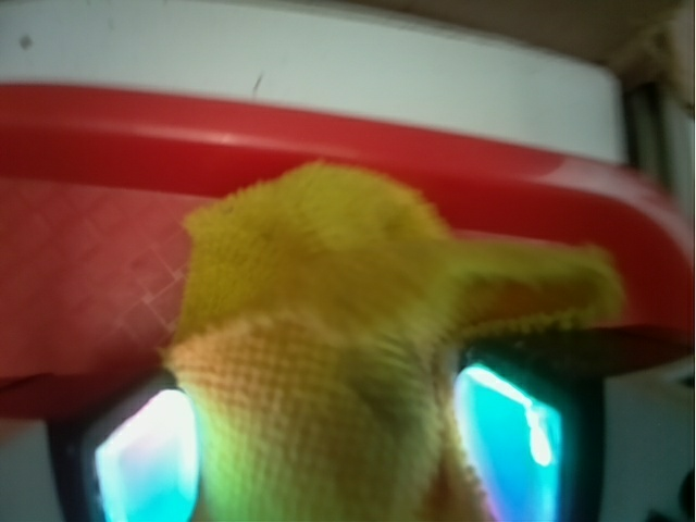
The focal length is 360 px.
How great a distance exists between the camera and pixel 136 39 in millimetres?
110

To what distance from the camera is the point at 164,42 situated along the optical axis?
0.111 m

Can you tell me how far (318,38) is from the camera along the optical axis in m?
0.119

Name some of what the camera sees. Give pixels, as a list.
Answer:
- yellow cloth (326,315)

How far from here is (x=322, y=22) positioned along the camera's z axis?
120mm
